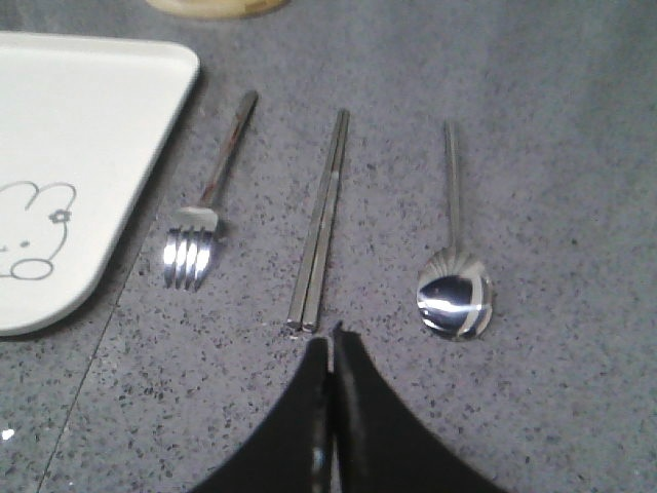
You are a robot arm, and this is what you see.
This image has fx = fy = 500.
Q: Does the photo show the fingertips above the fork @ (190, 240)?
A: No.
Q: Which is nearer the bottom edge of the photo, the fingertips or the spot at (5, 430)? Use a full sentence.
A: The spot at (5, 430) is closer to the bottom edge than the fingertips.
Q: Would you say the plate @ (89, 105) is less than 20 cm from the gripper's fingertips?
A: no
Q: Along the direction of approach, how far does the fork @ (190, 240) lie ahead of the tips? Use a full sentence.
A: The along-axis distance from the fingertips to the fork @ (190, 240) works out to 154 mm.
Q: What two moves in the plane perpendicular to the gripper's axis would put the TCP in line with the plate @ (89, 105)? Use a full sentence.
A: In the gripper's frame, pointing the fingers straight at the plate @ (89, 105) calls for a shift of 168 mm to the left and 31 mm up.
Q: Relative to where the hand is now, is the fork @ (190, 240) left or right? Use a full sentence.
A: To center on the fork @ (190, 240), the arm must translate left.
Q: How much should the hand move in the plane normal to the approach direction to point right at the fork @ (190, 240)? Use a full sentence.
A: Aligning the claw with the fork @ (190, 240) in the tool frame takes 76 mm to the left and 27 mm down.
